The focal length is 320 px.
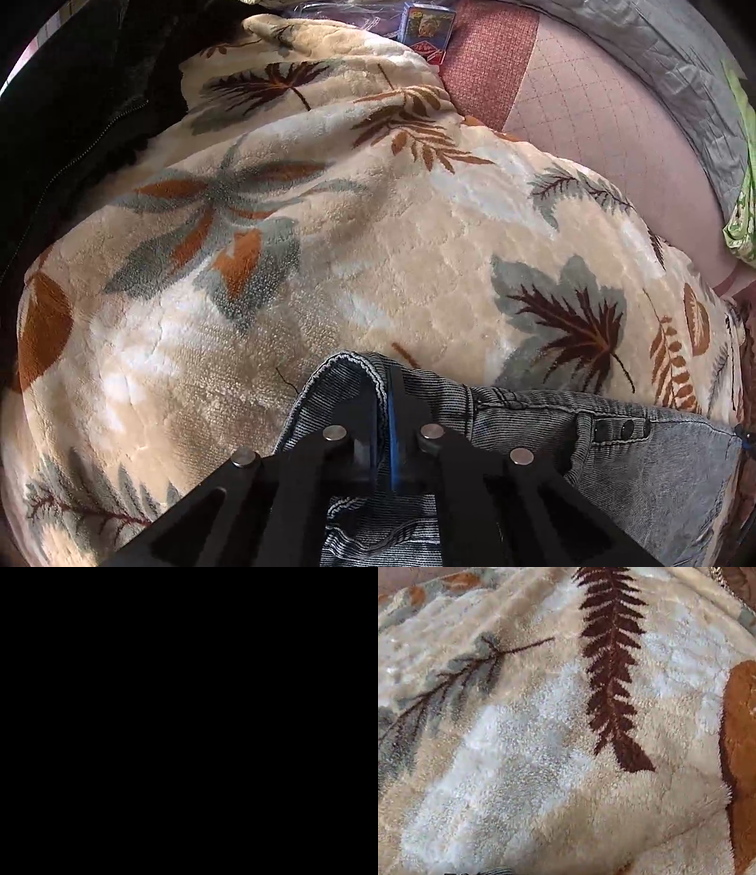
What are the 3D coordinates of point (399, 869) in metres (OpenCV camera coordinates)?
(-0.081, 0.072, 0.130)

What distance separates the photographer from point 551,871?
0.442 ft

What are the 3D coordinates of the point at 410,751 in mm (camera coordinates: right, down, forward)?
(-89, 15, 168)

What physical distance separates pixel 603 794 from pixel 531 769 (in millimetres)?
38

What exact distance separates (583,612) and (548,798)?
145 millimetres

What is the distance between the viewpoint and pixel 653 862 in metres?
0.14

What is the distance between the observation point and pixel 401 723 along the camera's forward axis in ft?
0.58

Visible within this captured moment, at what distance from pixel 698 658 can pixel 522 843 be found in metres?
0.17

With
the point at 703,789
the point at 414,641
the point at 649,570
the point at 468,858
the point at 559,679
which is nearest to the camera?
the point at 468,858

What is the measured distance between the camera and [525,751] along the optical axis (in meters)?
0.17

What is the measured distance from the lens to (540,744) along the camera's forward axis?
0.553ft

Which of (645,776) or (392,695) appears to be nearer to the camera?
(645,776)

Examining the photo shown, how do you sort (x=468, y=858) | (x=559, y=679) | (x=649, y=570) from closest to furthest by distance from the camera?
(x=468, y=858), (x=559, y=679), (x=649, y=570)

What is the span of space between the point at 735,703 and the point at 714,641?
58mm

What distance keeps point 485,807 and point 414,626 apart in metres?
0.18

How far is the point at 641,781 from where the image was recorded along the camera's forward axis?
0.16 m

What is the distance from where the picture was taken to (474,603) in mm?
257

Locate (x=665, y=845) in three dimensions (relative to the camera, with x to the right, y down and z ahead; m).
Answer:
(0.050, 0.055, 0.142)

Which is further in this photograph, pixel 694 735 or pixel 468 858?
pixel 694 735

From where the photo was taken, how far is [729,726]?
0.18 metres

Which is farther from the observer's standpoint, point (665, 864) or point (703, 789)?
point (703, 789)

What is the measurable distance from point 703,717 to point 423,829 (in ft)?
0.56

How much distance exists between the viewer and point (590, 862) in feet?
0.45
